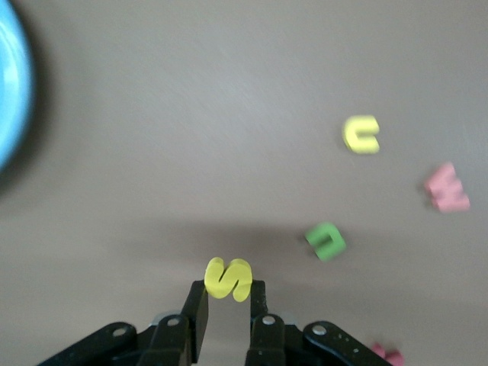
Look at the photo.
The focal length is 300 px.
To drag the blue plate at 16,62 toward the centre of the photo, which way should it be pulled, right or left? Right
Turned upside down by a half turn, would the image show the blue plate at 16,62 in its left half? No
